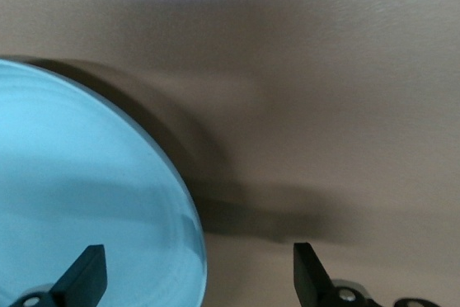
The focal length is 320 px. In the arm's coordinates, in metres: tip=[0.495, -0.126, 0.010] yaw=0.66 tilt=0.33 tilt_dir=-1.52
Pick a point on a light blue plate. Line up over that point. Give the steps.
Light blue plate: pixel (59, 175)
Spot straight below the gripper: (202, 243)
Gap right in the picture ≈ -0.083 m
Gap up in the picture ≈ 0.029 m
Picture right, in the arm's axes = (cos(yaw), sin(yaw)) = (cos(0.66), sin(0.66)) = (0.790, 0.613)
Picture up, in the arm's axes = (-sin(yaw), cos(yaw)) = (-0.613, 0.790)
Move = gap right × picture right + gap up × picture up = -0.083 × (0.790, 0.613) + 0.029 × (-0.613, 0.790) = (-0.083, -0.028) m
New position = tip + move = (0.495, -0.126) + (-0.083, -0.028) = (0.412, -0.154) m
Distance to move = √((-0.083)² + (-0.028)²) = 0.088 m
Lined up before the move (within 0.02 m)? 0.088 ≥ 0.02, so no
